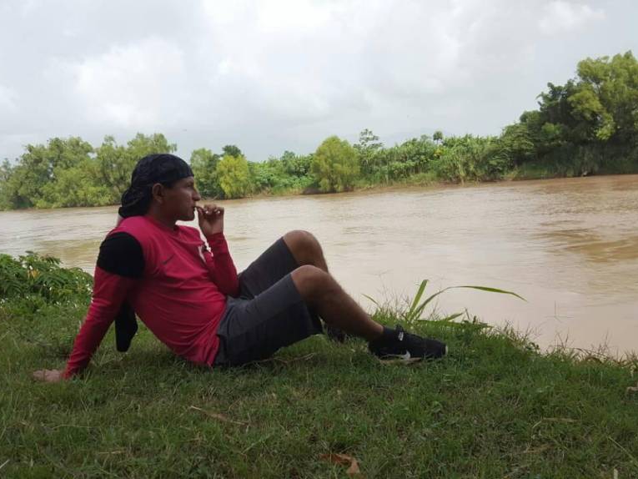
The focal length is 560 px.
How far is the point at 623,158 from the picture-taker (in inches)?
1082

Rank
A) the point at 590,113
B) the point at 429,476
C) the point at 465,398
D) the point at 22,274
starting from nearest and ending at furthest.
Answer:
the point at 429,476
the point at 465,398
the point at 22,274
the point at 590,113

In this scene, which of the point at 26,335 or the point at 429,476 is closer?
the point at 429,476

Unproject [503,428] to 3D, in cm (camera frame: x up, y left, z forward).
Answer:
(-66, -64, 198)

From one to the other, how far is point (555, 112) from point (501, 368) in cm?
2964

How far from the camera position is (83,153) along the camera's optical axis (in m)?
48.7

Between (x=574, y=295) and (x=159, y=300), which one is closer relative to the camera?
(x=159, y=300)

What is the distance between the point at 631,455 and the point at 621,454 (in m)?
0.03

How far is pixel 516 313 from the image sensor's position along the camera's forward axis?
15.9 feet

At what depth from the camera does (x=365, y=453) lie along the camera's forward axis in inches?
71.9

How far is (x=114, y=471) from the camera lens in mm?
1728

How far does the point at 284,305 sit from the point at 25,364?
1430 mm

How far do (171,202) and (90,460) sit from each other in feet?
3.60

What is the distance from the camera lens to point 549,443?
1.89m

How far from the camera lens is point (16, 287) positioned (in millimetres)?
4647

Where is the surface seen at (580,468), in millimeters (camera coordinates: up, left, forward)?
(-698, -797, 1745)

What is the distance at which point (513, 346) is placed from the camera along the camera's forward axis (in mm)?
2951

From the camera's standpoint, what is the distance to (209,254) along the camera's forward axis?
270 centimetres

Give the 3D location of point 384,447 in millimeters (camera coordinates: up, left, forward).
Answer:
(-681, -212, 1849)

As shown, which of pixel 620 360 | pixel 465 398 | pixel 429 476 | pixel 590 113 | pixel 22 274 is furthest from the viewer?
pixel 590 113

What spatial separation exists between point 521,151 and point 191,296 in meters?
30.5

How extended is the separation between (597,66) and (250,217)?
1824cm

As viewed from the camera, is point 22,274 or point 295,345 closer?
point 295,345
